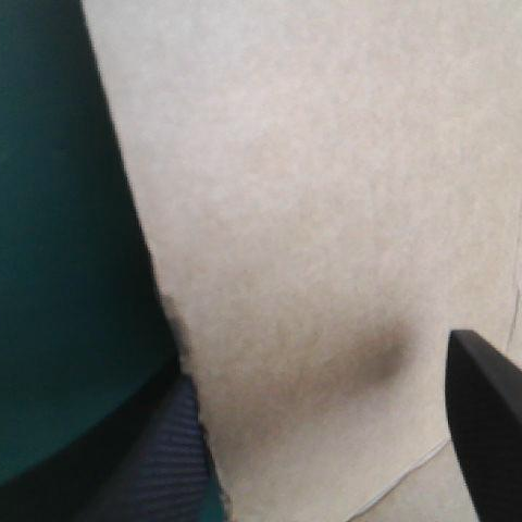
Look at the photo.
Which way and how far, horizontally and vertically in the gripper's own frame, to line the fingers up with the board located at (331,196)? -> Left 0.1 centimeters, then up 4.0 centimeters
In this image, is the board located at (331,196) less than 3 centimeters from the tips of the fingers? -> Nope
